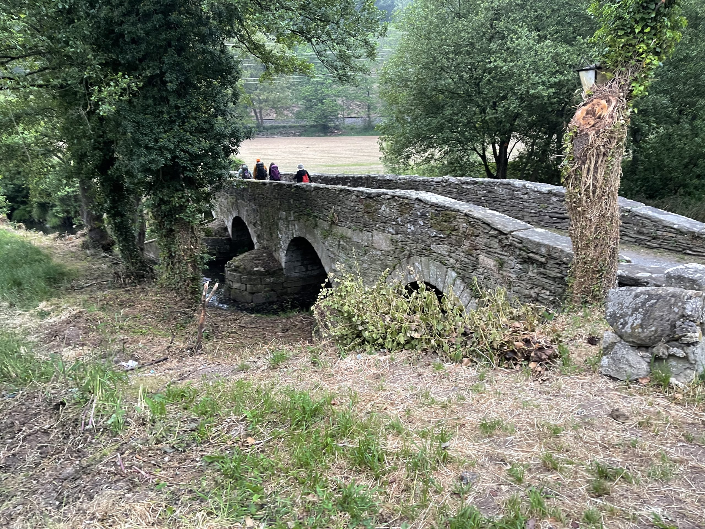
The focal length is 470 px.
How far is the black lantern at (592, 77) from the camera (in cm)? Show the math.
Opposite edges: (581, 83), (607, 73)
Physical size ~ 28.0 cm
Apparent size = sqrt((607 - 581)**2 + (83 - 73)**2) = 28 px
Depth = focal length * physical size / apparent size = 470 * 28.0 / 28 = 470.0 cm
